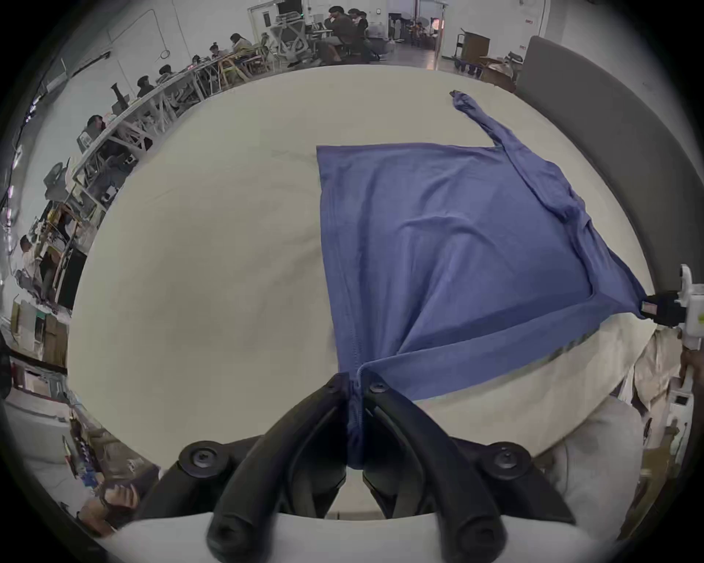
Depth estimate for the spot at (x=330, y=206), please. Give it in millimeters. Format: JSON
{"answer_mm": 255}
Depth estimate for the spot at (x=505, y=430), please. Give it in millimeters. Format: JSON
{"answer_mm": 152}
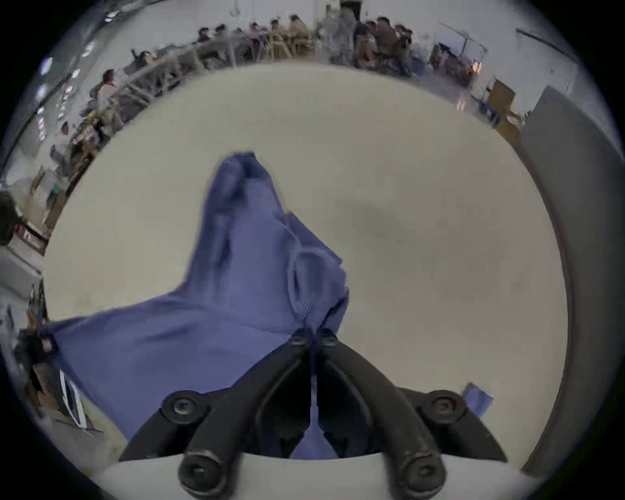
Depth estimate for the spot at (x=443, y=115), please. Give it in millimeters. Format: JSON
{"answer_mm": 416}
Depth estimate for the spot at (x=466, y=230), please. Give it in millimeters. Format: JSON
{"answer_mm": 236}
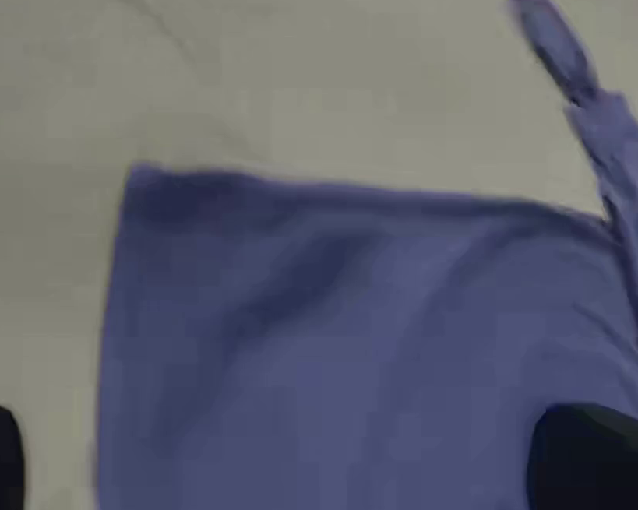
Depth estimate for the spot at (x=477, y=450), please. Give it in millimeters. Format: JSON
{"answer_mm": 225}
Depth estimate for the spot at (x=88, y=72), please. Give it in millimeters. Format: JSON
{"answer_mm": 238}
